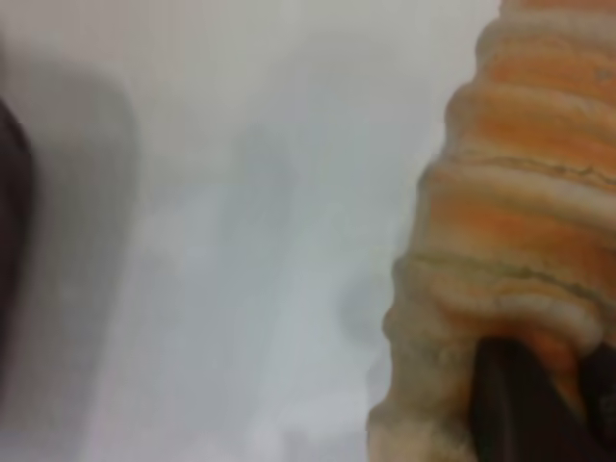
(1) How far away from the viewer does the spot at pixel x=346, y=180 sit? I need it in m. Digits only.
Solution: 0.236
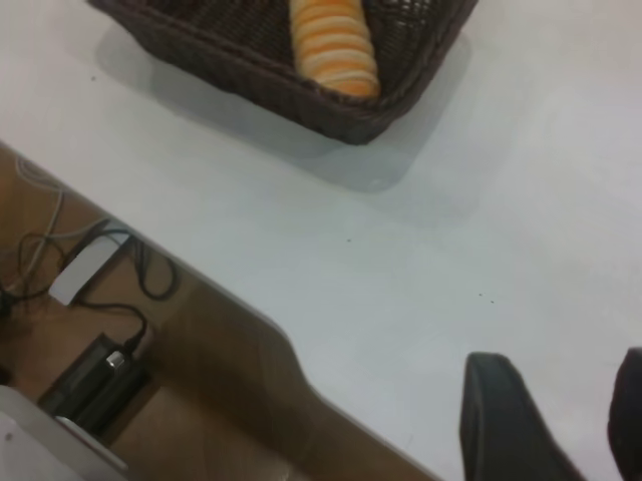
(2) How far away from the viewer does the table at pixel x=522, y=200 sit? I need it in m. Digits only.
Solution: 0.482
